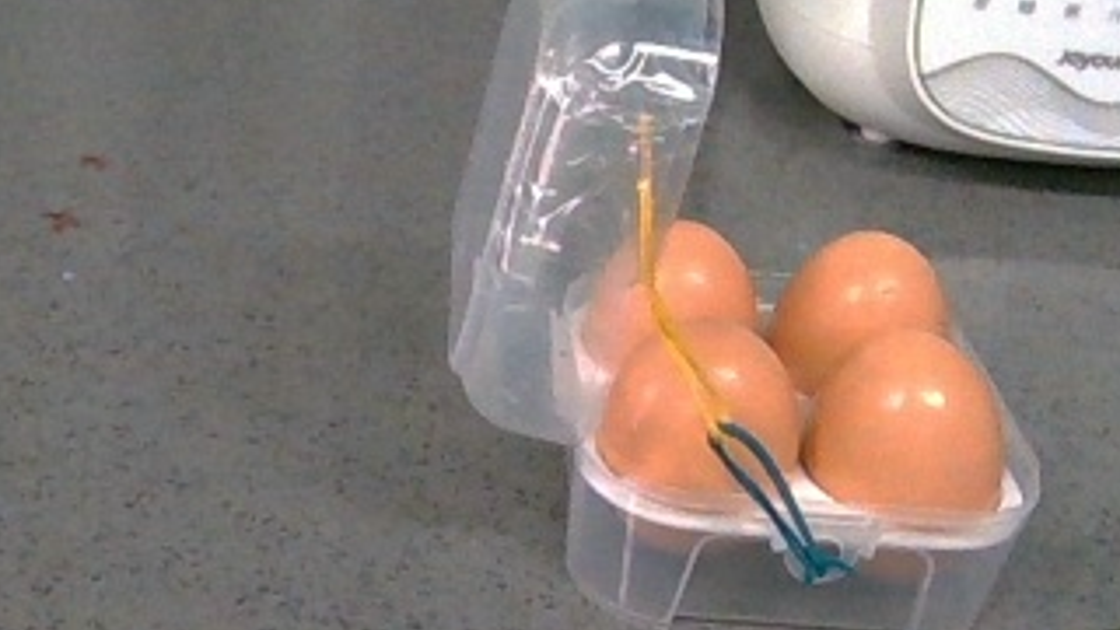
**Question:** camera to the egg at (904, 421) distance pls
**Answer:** Around 29.0 cm.

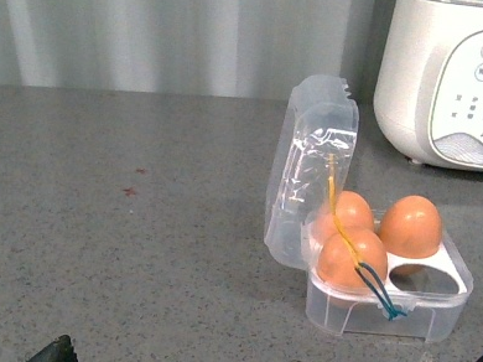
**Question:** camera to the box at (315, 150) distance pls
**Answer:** Around 25.6 cm.

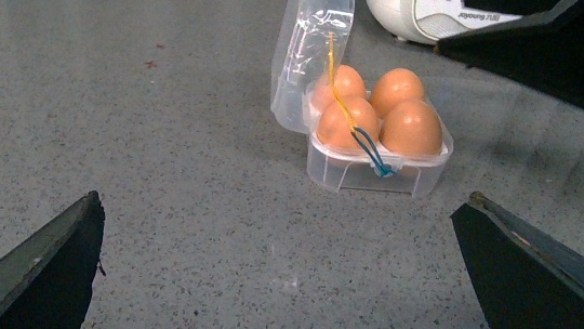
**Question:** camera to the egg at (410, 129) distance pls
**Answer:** Around 29.1 cm.

